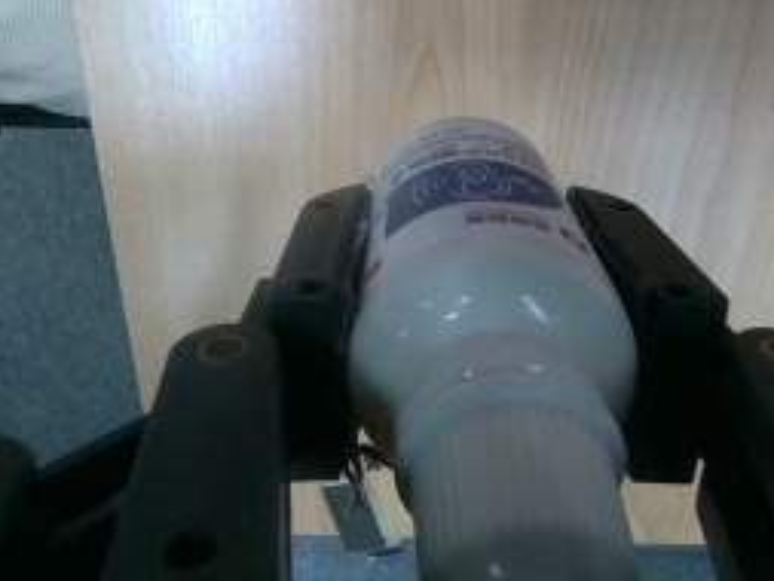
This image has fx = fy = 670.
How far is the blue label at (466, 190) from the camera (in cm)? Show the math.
Actual size ≈ 2.2 cm
Endpoints: (388, 204), (542, 178)
Size in pixels = √((542 − 388)² + (204 − 178)²) = 156 px
Distance from the camera = focal length × actual size ÷ size in pixels = 670 × 2.2 ÷ 156 = 9.4 cm
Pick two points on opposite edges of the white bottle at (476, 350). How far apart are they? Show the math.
Actual size ≈ 3.1 cm
Endpoints: (353, 350), (631, 350)
Size in pixels = 631 − 353 = 278 px
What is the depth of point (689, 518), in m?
0.332
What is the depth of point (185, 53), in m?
0.238
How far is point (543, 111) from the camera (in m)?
0.245
